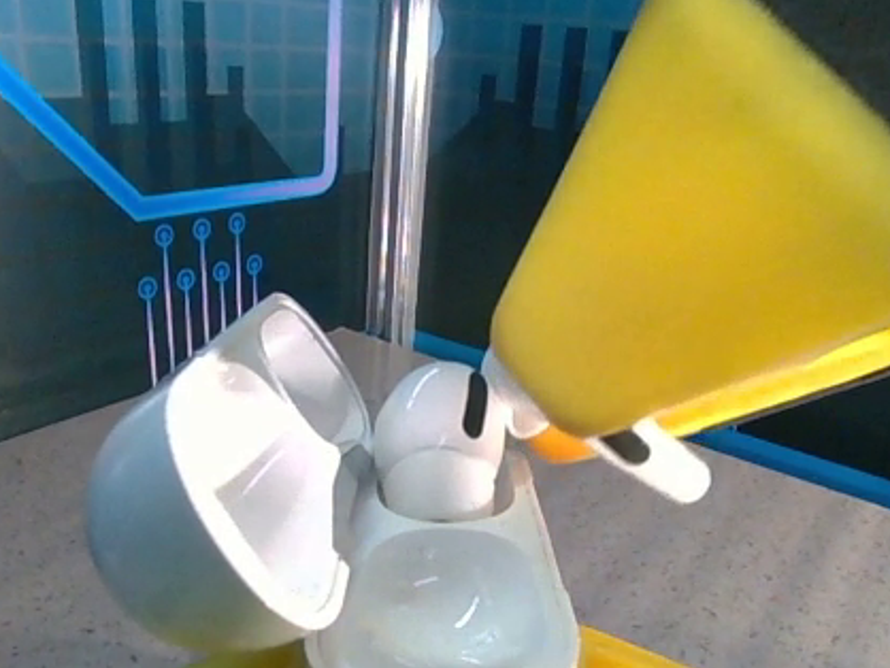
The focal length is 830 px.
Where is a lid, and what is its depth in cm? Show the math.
Location: (222, 490)
Endpoints: (157, 390), (339, 607)
Span in the image = √((339 - 157)² + (607 - 390)²) = 283 px
Physical span ≈ 2.1 cm
Distance from the camera = focal length · physical span / span in the image = 830 · 2.1 / 283 = 6.2 cm
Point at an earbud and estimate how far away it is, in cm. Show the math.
Location: (439, 426)
Endpoints: (373, 441), (503, 441)
Span in the image = 503 - 373 = 130 px
Physical span ≈ 1.4 cm
Distance from the camera = focal length · physical span / span in the image = 830 · 1.4 / 130 = 8.9 cm
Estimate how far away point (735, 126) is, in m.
0.062
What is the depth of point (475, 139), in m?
0.775
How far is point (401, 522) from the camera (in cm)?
7.9
